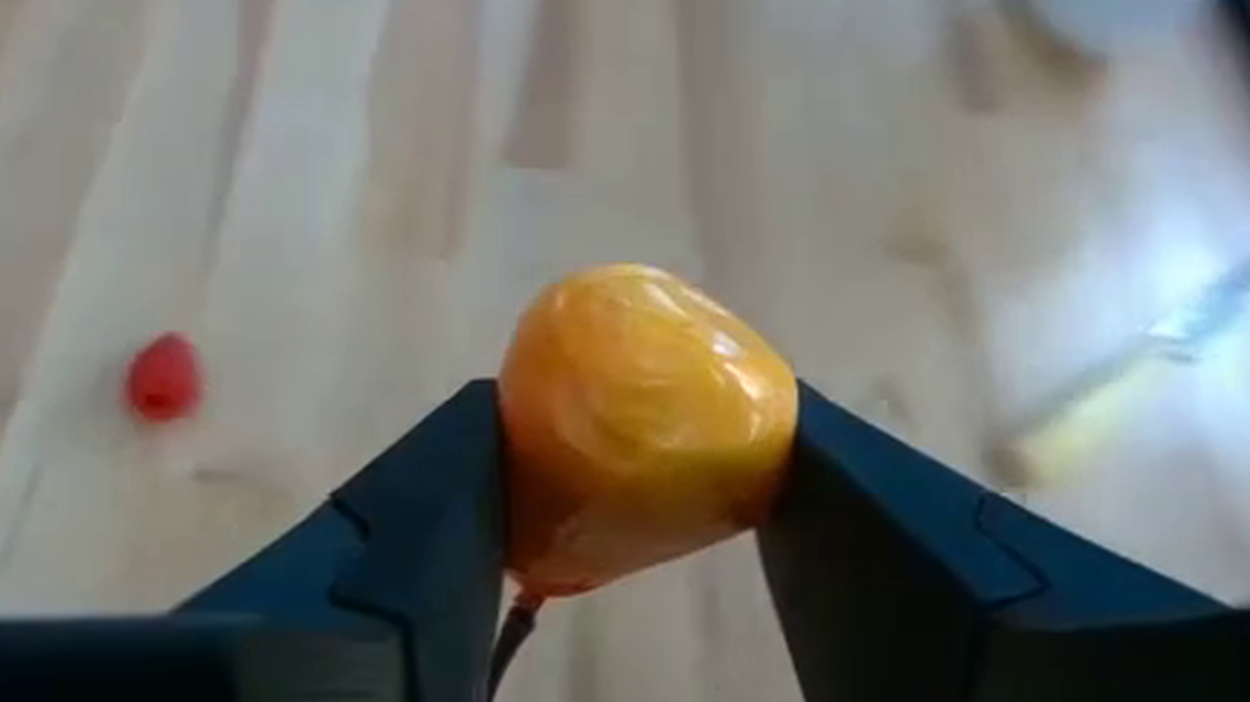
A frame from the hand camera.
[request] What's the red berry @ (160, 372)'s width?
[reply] 0.9 inches
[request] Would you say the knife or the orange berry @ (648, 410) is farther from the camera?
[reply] The knife
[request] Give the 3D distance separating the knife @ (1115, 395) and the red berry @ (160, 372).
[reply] 14.4 inches
